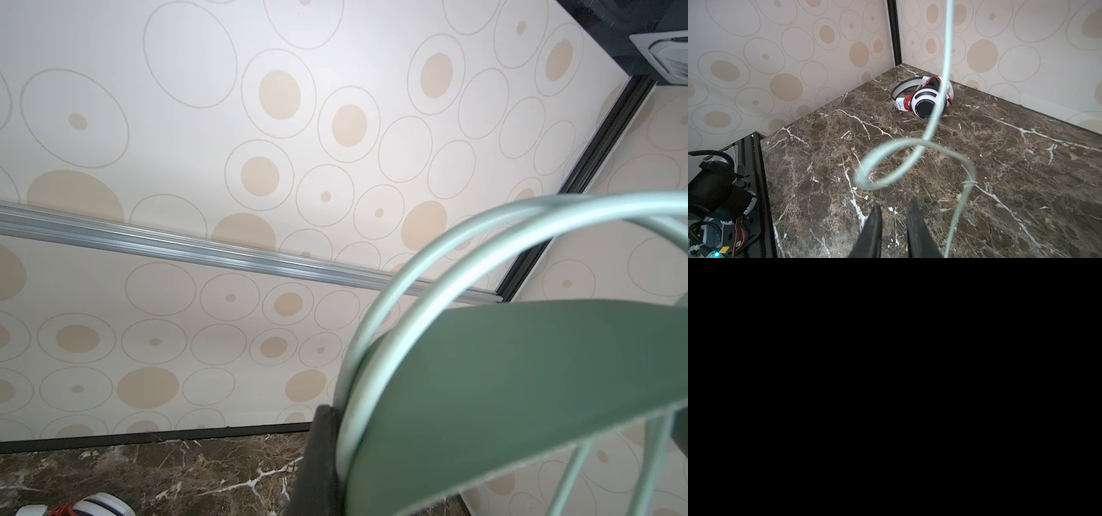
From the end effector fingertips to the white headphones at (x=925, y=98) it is 35.1 cm.
